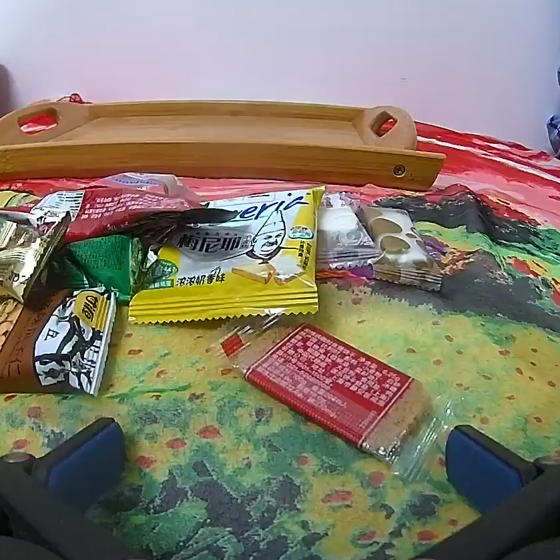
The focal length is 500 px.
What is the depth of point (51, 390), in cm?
16.0
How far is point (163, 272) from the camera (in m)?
0.195
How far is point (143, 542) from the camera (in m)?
0.123
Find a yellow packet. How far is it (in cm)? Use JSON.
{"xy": [248, 265], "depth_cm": 18.9}
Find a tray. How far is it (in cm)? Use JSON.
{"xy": [137, 147], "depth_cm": 31.8}
